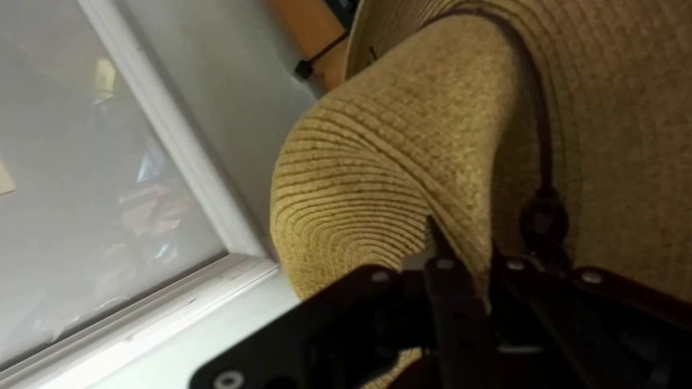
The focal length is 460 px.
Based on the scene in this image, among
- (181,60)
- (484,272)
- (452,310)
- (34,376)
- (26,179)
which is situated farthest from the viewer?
(181,60)

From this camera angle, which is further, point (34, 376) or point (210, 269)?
point (210, 269)

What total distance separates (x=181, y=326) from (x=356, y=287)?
0.219 m

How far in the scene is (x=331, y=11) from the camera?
0.336m

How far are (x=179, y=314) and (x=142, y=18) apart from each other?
0.782 ft

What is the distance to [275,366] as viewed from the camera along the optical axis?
0.089 m

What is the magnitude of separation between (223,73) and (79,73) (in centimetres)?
10.3

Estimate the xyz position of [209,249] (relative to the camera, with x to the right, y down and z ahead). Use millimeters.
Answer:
(-96, 39, 327)

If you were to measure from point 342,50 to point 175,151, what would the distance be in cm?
14.5

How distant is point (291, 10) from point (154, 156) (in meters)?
0.165

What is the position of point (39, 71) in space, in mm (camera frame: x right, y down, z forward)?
(-208, -84, 323)

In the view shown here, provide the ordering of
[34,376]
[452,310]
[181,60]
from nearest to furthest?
[452,310], [34,376], [181,60]

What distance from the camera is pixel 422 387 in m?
0.085

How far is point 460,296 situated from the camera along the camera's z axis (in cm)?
10.6

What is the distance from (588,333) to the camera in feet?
0.295

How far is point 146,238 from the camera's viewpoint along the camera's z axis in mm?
311

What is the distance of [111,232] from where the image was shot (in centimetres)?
30.3

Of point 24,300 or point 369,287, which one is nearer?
point 369,287

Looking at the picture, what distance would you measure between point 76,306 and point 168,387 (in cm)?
7.4

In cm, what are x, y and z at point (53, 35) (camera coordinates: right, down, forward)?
(-20.8, -11.3, 33.8)

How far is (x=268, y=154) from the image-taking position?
0.379m

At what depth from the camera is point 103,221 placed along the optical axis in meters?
0.303

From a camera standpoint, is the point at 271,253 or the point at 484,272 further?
the point at 271,253
